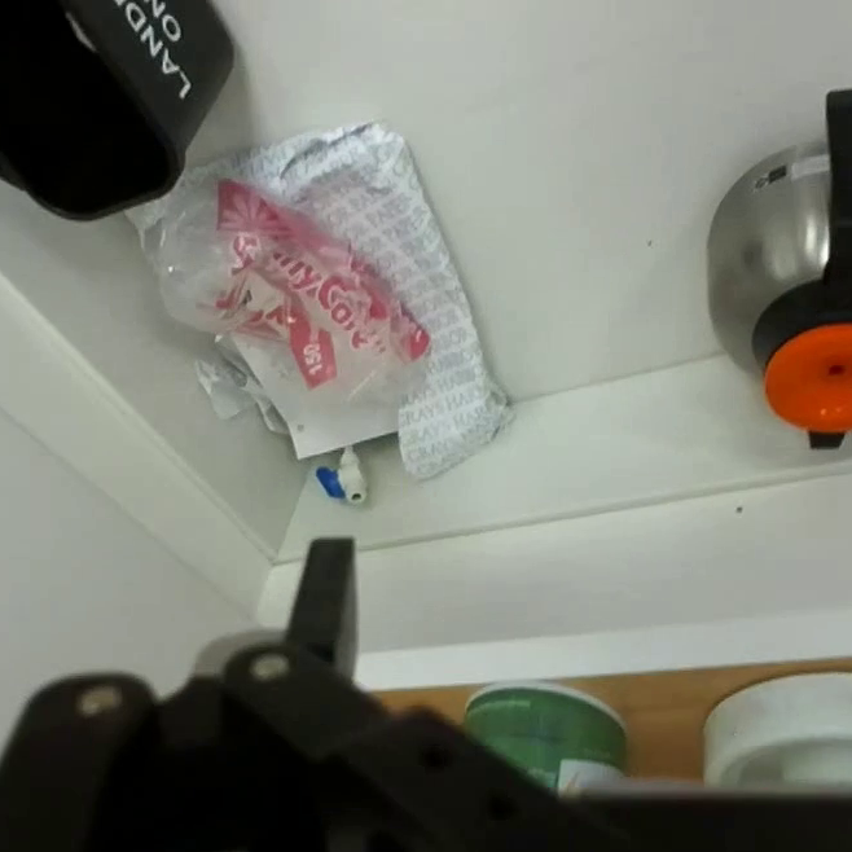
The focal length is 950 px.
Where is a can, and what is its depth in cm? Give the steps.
Pixel: (553, 729)
Opposite edges: (474, 694), (623, 768)
Size in pixels = sqrt((623 - 474)^2 + (768 - 694)^2) = 166 px
Actual size: about 6.4 cm
Distance = focal length * actual size / size in pixels = 950 * 6.4 / 166 = 36.6 cm
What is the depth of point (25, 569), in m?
0.715
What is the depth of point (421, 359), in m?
0.832
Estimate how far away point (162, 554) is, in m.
0.835
